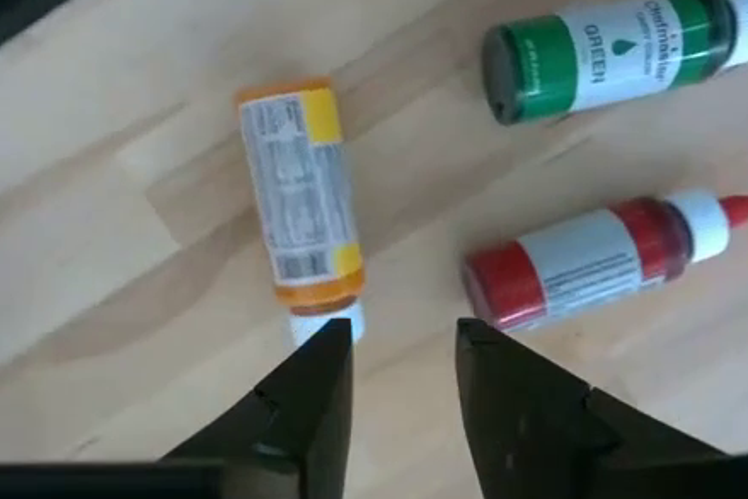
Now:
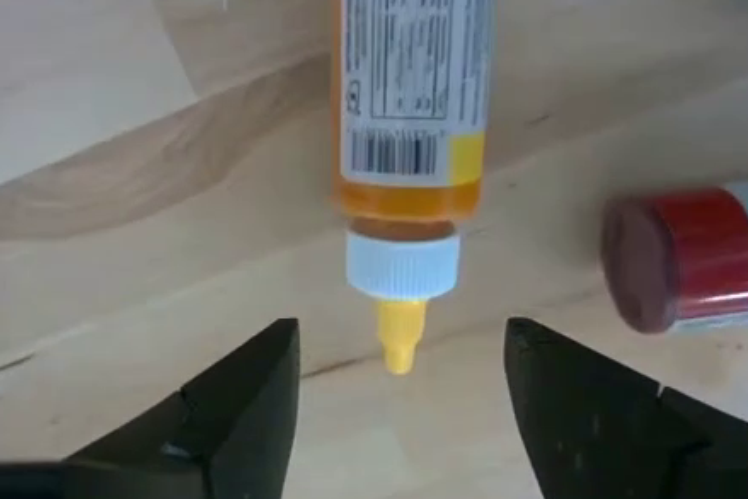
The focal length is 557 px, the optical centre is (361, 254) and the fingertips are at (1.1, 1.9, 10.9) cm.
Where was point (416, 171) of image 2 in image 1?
[316, 273]
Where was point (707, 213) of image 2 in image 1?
[506, 259]
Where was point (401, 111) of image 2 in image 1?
[300, 241]
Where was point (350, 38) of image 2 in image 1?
[262, 206]
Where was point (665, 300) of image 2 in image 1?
[493, 318]
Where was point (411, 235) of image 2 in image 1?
[327, 309]
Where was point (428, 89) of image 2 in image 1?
[312, 227]
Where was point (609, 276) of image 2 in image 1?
[472, 304]
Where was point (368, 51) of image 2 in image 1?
[274, 212]
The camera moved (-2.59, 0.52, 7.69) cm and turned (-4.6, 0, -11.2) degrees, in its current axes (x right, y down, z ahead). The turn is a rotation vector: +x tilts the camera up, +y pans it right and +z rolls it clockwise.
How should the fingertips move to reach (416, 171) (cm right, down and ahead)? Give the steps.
In image 1: (316, 273)
Lens distortion: small
Corrected for the turn = (316, 273) rotated by (4.6, 0, 11.2) degrees = (317, 219)
Shift in x = 317 - 416 = -99 px
Pixels from centre = 317 - 361 = -44 px
Depth = (focal length * move right - pixels from centre * move ahead) / shift = (557 * (-2.59) - (-44) * 7.69) / (-99) = (-1442.63 - (-338.36)) / (-99) = -1104.27 / (-99) = 11.2 cm
Right of the camera = (x - centre x) * depth / focal length = (416 - 361) * 11.2 / 557 = 1.1 cm
Down from the camera = (y - centre y) * depth / focal length = (171 - 254) * 11.2 / 557 = -1.7 cm
From the fingertips = (right, down, depth) - fingertips = (1.1, -1.7, 11.2) - (1.1, 1.9, 10.9) = (0.0, -3.6, 0.3) cm
Is that point where the fingertips would close? no
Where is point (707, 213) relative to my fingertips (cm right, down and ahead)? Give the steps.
In image 1: (506, 259)
Lens distortion: small
Corrected for the turn = (506, 259) rotated by (4.6, 0, 11.2) degrees = (507, 243)
Shift in x = 507 - 707 = -200 px
Pixels from centre = 507 - 361 = 146 px
Depth = (focal length * move right - pixels from centre * move ahead) / shift = (557 * (-2.59) - 146 * 7.69) / (-200) = (-1442.63 - 1122.74) / (-200) = -2565.37 / (-200) = 12.8 cm
Right of the camera ≈ 8.1 cm
Down from the camera ≈ -0.9 cm
From the fingertips = (right, down, depth) - fingertips = (8.1, -0.9, 12.8) - (1.1, 1.9, 10.9) = (7.0, -2.8, 1.9) cm
Is that point where the fingertips would close? no
